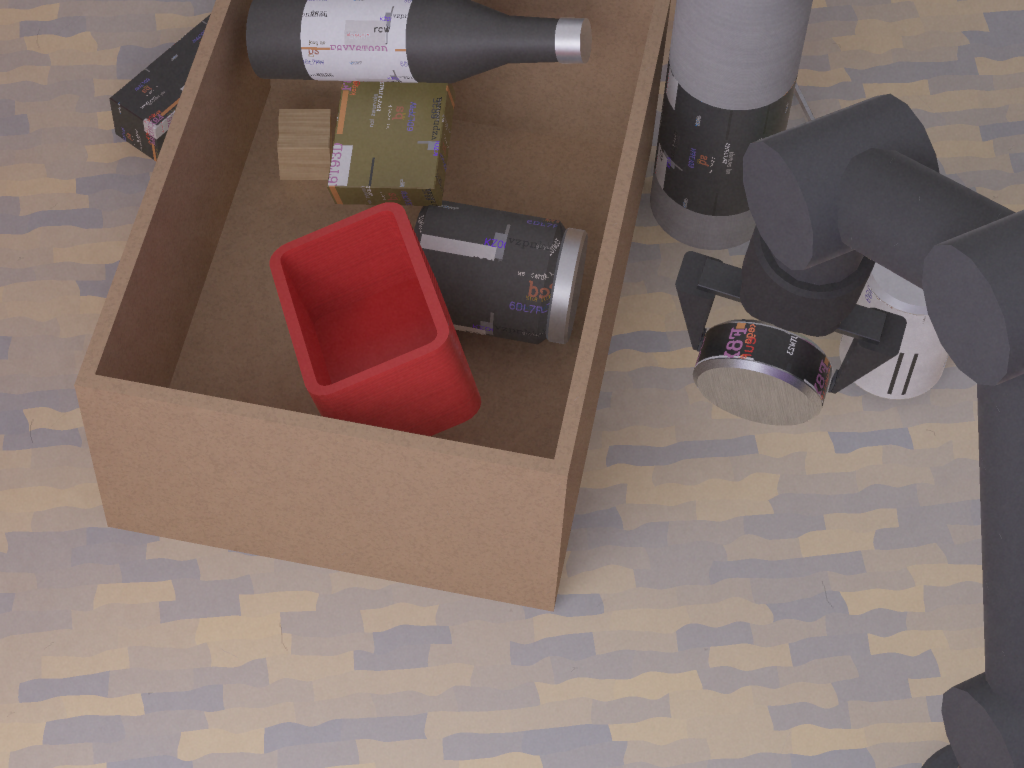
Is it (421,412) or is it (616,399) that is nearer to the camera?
(421,412)

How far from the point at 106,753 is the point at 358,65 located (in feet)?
1.582

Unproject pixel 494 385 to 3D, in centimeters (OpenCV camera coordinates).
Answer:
(-1.2, 0.1, 155.0)

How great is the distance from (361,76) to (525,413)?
0.836ft

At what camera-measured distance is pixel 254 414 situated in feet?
4.372

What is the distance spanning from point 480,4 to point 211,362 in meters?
0.308

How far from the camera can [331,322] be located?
1499 millimetres

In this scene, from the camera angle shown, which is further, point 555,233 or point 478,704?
point 555,233

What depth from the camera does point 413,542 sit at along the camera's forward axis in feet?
4.652

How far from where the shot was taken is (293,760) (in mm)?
1394

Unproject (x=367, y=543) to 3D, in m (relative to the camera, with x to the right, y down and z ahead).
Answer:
(-0.092, 0.102, 1.431)

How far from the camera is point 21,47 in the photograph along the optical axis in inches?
67.31

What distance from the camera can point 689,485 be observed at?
151.4 centimetres

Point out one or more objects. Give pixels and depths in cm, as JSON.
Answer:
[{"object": "can", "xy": [762, 372], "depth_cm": 139.5}, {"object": "jar", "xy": [504, 270], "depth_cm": 150.6}]

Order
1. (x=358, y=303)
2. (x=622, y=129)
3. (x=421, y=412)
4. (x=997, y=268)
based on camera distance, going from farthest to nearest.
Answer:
1. (x=622, y=129)
2. (x=358, y=303)
3. (x=421, y=412)
4. (x=997, y=268)

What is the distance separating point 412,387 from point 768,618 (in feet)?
0.938

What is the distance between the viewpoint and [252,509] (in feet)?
4.671

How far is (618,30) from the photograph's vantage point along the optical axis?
156.6cm
